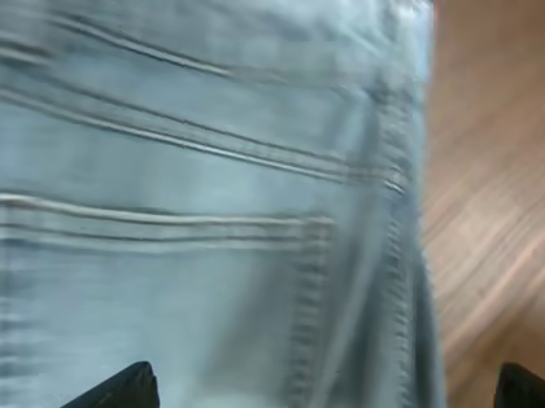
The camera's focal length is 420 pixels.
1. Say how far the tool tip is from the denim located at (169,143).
14.9 cm
